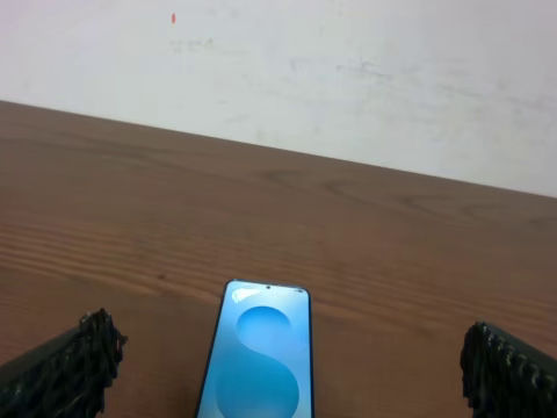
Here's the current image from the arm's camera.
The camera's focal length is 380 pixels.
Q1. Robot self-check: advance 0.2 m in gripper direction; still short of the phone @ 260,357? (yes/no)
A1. no

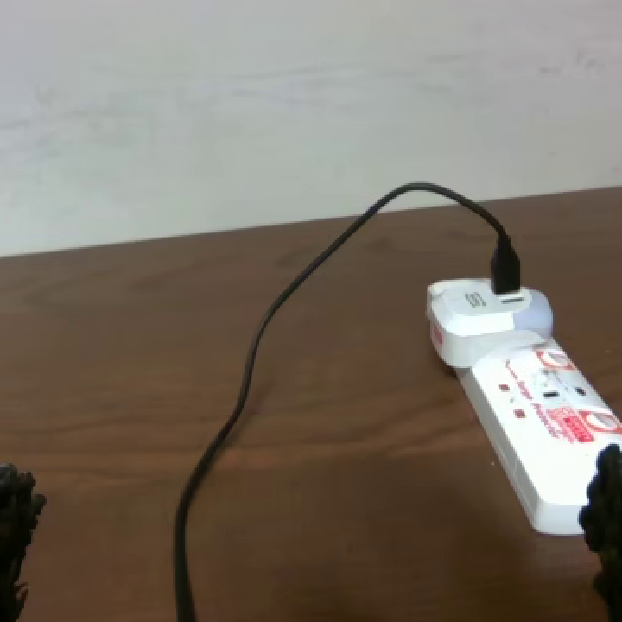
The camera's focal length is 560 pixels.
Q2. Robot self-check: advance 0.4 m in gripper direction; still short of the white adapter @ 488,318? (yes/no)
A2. no

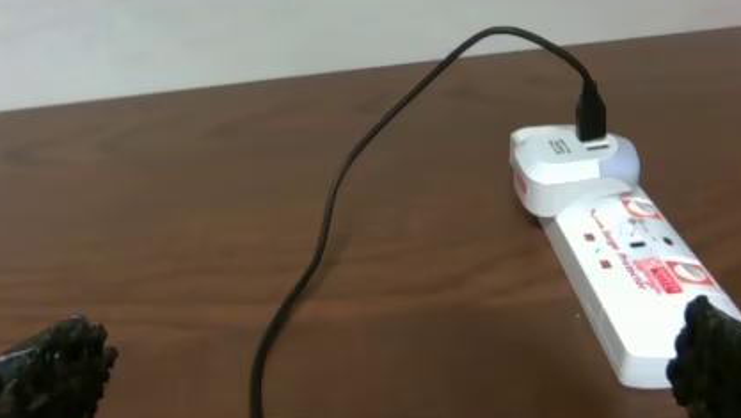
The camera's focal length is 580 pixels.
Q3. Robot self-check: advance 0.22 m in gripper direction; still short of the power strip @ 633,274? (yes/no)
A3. no

